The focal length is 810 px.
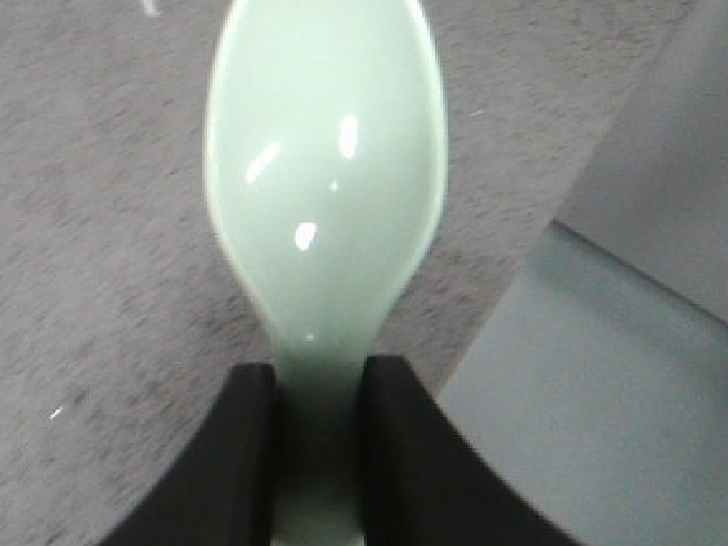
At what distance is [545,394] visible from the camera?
124.9cm

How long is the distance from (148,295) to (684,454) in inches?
40.44

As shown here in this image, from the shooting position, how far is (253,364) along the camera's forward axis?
0.382 ft

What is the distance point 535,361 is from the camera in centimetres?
126.4

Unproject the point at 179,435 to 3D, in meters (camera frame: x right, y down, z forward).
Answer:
(-0.089, 0.078, 0.397)

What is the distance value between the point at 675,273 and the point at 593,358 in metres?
0.190

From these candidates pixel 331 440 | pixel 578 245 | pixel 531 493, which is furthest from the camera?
pixel 578 245

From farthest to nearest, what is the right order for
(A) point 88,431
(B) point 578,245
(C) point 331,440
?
(B) point 578,245 → (A) point 88,431 → (C) point 331,440

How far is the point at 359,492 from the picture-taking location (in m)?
0.118

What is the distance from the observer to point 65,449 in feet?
1.278

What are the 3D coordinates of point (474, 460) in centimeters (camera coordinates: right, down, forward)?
(1.2, 2.0, 9.1)

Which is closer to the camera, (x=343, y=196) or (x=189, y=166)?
(x=343, y=196)

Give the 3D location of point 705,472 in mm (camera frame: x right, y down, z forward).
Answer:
(482, 280, 1231)

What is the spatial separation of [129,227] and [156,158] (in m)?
0.044

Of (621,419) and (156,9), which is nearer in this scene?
(156,9)

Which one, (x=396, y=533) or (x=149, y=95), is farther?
(x=149, y=95)

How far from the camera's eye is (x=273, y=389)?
0.369 feet

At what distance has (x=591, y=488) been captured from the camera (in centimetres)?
121.0

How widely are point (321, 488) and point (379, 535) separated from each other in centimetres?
1.4

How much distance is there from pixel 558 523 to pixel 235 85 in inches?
45.72

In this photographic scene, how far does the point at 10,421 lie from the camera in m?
0.390

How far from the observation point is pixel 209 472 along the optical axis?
87 mm
